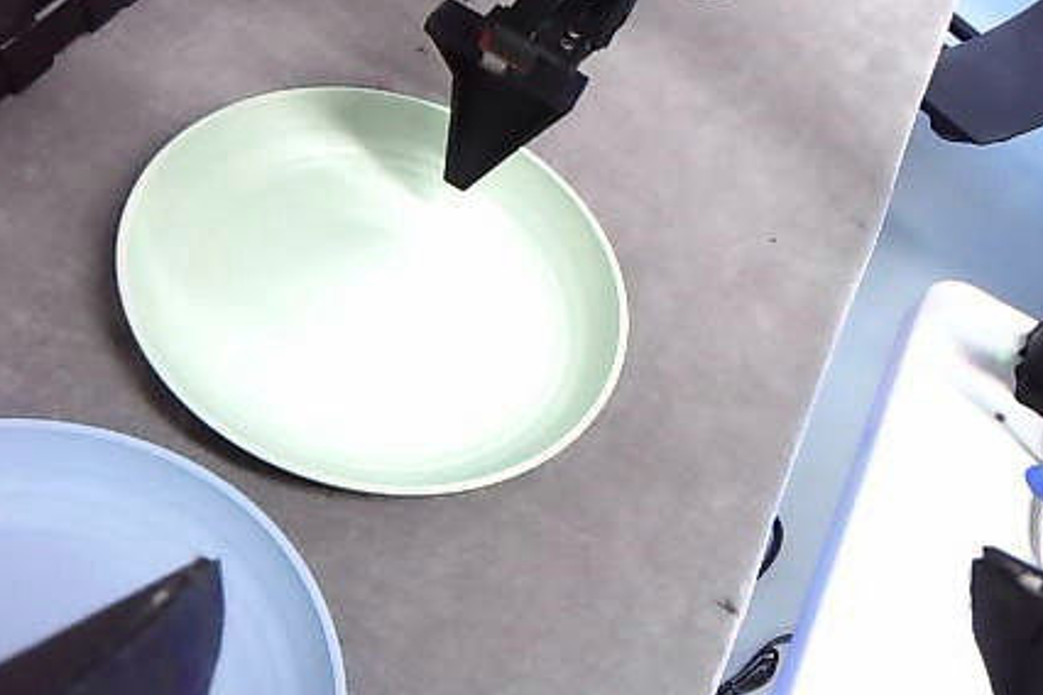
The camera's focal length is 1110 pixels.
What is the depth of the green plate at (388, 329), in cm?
43.4
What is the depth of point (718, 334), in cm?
51.5
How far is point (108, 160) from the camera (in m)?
0.46
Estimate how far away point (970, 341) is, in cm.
56.6
